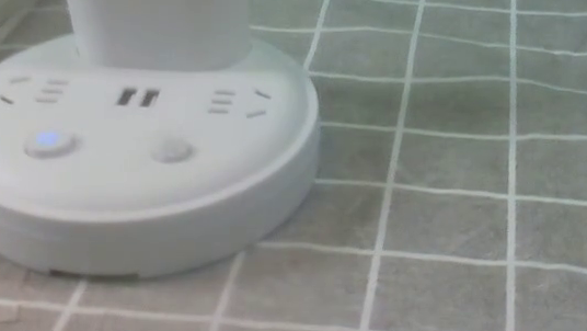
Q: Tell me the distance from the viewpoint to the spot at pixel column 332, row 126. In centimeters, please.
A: 42.6 centimeters
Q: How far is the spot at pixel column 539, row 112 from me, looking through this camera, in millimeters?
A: 434 millimeters
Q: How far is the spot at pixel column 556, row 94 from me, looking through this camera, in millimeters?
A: 445 millimeters
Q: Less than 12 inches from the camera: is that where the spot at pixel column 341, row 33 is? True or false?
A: false
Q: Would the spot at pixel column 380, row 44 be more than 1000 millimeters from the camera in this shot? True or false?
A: false
